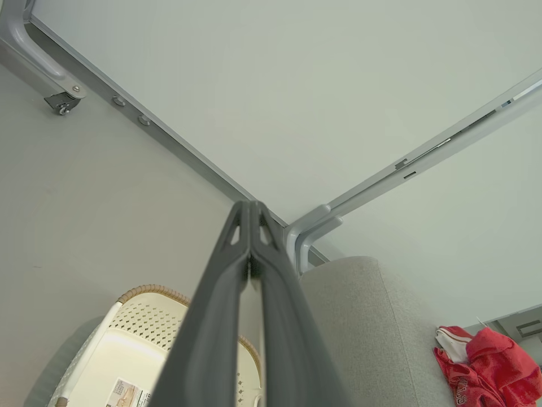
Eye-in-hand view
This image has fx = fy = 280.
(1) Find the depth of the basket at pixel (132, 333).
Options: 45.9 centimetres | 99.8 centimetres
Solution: 45.9 centimetres
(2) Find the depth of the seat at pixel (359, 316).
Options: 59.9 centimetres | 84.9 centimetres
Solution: 59.9 centimetres
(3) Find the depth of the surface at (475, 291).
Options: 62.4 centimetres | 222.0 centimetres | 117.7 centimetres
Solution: 117.7 centimetres
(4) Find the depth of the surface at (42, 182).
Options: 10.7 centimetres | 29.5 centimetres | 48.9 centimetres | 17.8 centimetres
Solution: 48.9 centimetres
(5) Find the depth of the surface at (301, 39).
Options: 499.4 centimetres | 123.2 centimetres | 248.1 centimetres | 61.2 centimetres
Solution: 61.2 centimetres
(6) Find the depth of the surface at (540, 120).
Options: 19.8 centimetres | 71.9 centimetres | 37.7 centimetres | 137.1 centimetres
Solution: 71.9 centimetres
